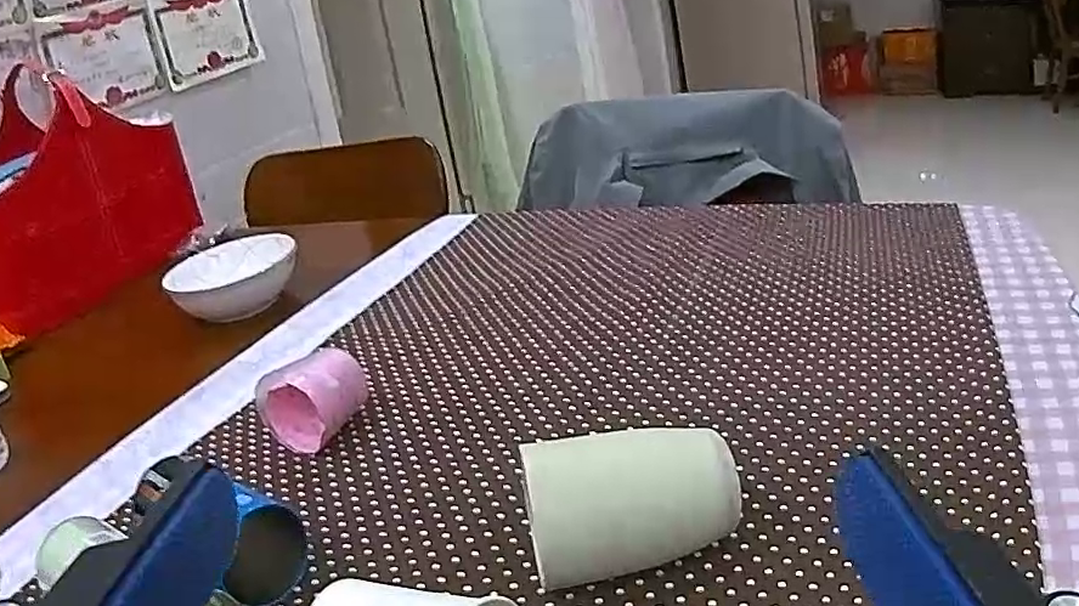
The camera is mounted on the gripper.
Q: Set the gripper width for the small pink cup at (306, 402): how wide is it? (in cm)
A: Approximately 6.2 centimetres.
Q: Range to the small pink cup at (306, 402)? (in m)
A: Somewhere near 0.533 metres.
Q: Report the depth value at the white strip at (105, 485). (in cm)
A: 51.2 centimetres or so.
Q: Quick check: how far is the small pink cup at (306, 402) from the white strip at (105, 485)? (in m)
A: I get 0.194 metres.
